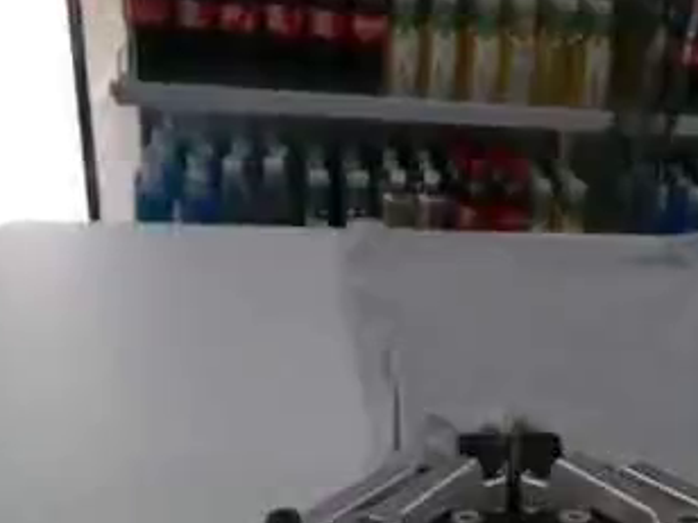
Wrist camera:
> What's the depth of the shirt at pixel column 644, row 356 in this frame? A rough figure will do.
0.5 m
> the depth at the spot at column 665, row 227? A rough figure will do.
1.5 m
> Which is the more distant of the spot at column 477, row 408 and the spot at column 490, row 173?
The spot at column 490, row 173
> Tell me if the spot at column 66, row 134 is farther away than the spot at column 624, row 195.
Yes
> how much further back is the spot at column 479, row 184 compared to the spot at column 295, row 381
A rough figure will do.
1.0 m
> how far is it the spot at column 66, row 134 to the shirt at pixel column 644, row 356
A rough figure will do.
1.8 m
